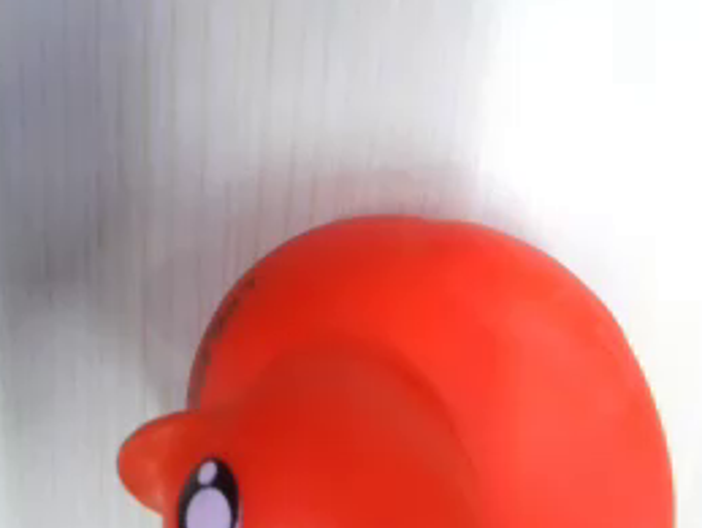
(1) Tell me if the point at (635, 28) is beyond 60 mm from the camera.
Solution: yes
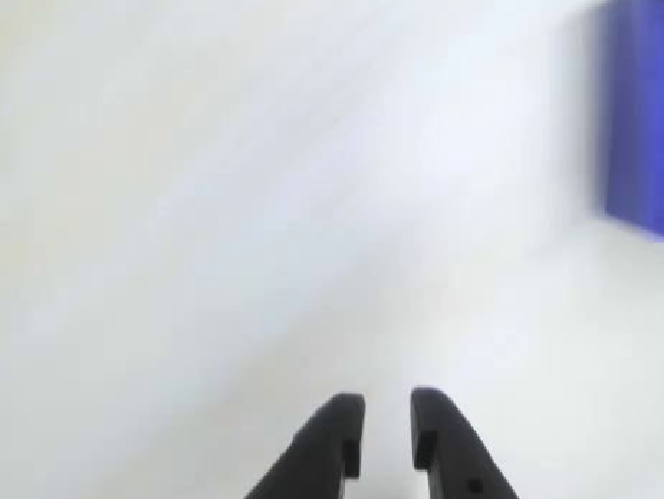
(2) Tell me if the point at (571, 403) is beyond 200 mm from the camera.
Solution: yes
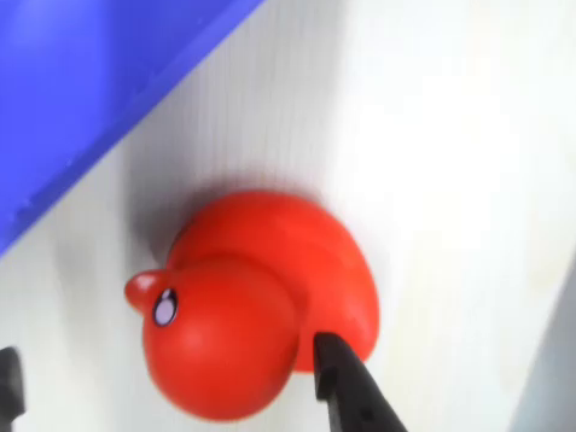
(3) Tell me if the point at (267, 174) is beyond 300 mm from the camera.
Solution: no
